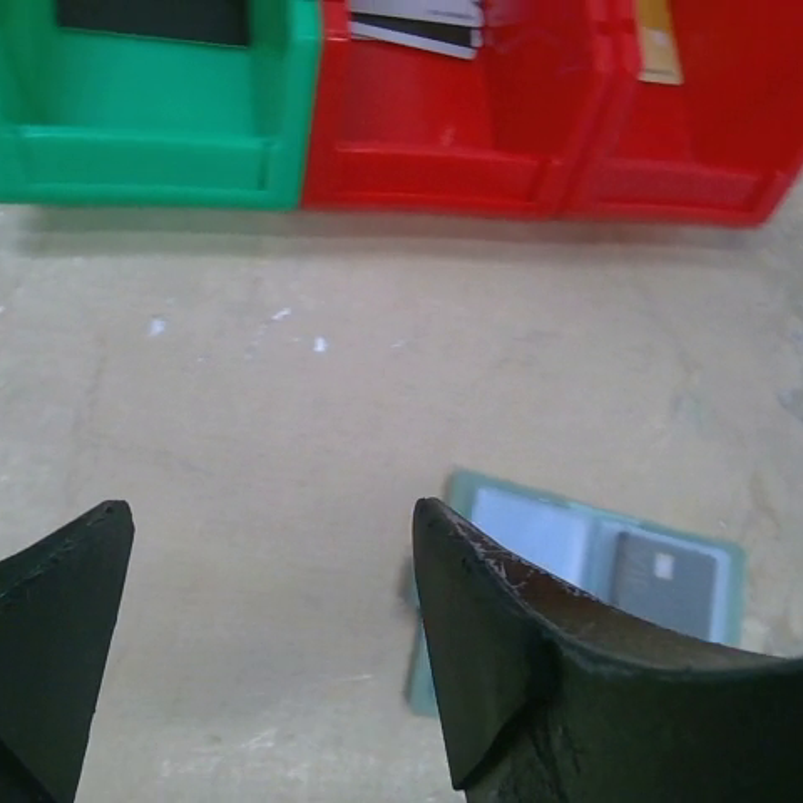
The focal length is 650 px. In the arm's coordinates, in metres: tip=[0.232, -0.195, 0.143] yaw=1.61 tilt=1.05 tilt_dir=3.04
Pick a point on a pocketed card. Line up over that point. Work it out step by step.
Pocketed card: pixel (449, 40)
Spot straight below the gripper: (211, 526)
Error right in the picture ~ 0.110 m
Error up in the picture ~ 0.241 m
Picture right, in the arm's axes = (cos(yaw), sin(yaw)) = (cos(1.61), sin(1.61)) = (-0.039, 0.999)
Picture up, in the arm's axes = (-sin(yaw), cos(yaw)) = (-0.999, -0.039)
Move = error right * picture right + error up * picture up = 0.110 * (-0.039, 0.999) + 0.241 * (-0.999, -0.039) = (-0.245, 0.100) m
Target = tip + move = (0.232, -0.195) + (-0.245, 0.100) = (-0.013, -0.095) m
Length of the move = sqrt((-0.245)**2 + 0.100**2) = 0.265 m
Lined up before moving (within 0.02 m)? 0.265 >= 0.02, so no
